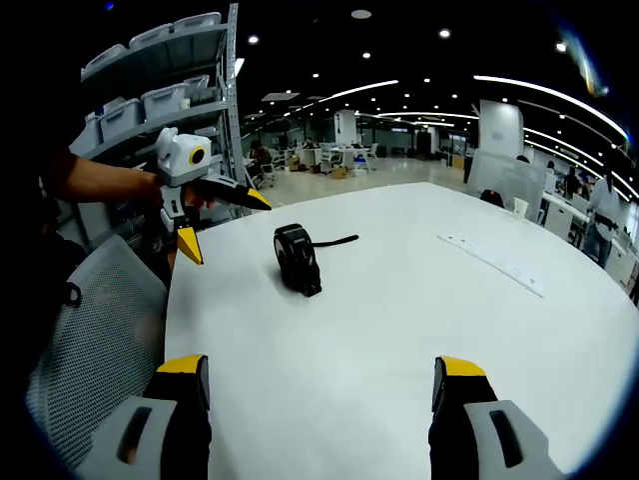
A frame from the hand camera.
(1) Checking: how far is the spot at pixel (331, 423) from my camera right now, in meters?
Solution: ~0.150 m.
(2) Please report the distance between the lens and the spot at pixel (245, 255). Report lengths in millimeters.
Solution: ~427 mm.
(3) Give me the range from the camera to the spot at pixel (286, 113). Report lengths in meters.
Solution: ~5.025 m.
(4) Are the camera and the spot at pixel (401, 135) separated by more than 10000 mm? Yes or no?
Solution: No.
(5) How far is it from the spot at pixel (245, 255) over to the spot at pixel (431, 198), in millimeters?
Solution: ~694 mm.
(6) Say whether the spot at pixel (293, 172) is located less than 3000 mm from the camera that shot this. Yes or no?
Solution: No.
